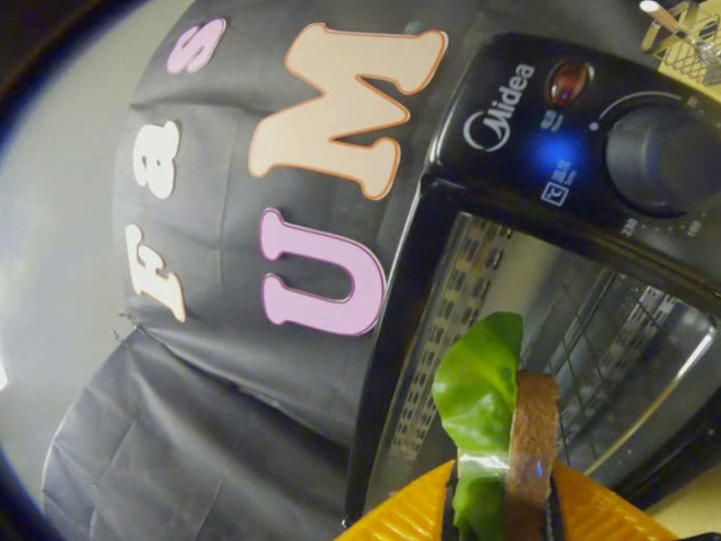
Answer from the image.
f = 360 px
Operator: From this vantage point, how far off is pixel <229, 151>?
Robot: about 0.700 m
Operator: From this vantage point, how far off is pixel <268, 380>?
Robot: about 1.000 m
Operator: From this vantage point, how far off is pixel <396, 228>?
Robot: about 0.642 m
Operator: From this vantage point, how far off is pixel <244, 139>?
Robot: about 0.673 m
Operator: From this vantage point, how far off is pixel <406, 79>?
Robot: about 0.515 m
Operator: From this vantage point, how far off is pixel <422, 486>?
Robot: about 0.103 m
